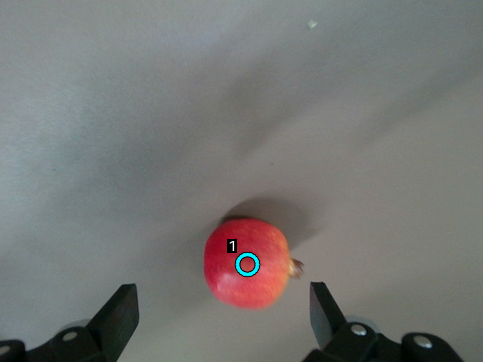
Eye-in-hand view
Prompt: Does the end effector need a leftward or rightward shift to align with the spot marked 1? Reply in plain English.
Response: right

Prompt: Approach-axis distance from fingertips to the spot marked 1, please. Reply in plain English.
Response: 6.0 centimeters from the fingertips.

